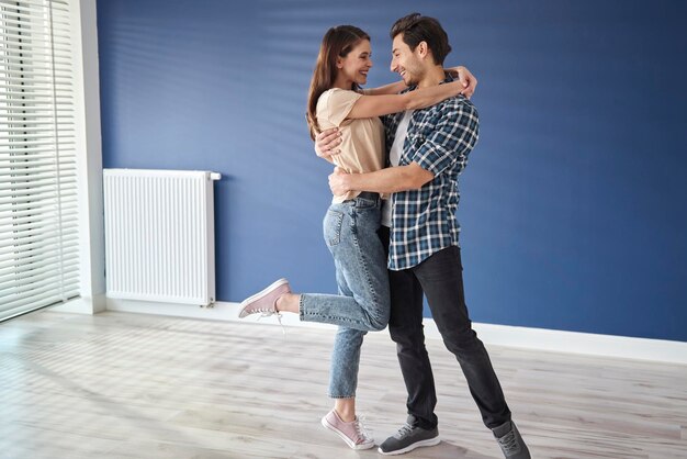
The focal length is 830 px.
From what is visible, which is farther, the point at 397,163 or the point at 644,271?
the point at 644,271

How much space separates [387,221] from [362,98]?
41 centimetres

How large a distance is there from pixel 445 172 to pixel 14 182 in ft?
8.84

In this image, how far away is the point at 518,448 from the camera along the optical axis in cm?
260

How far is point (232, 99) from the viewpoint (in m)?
4.54

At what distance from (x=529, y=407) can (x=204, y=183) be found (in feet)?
7.04

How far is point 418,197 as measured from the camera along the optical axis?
2580 mm

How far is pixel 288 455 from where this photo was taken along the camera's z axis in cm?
280

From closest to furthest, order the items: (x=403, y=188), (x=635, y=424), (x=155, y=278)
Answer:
(x=403, y=188), (x=635, y=424), (x=155, y=278)

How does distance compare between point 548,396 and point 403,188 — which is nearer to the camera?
point 403,188

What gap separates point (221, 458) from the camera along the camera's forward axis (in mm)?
2768

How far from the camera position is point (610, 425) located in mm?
3121

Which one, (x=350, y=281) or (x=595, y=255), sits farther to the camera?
(x=595, y=255)

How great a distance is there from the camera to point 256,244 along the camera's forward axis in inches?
181

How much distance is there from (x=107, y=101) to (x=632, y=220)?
2.96 metres

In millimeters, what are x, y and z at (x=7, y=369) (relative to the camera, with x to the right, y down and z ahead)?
(-1525, 634, 3742)

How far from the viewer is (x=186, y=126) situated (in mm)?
4641

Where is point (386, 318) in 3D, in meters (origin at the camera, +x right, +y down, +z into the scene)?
(0.14, 0.29, 2.71)

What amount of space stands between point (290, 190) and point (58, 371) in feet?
5.01

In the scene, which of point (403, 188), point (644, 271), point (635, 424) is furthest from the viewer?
point (644, 271)

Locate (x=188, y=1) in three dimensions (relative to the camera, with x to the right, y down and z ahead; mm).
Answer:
(-857, -1257, 4555)

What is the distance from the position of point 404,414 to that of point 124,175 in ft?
7.59

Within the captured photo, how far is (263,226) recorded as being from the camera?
4570 mm
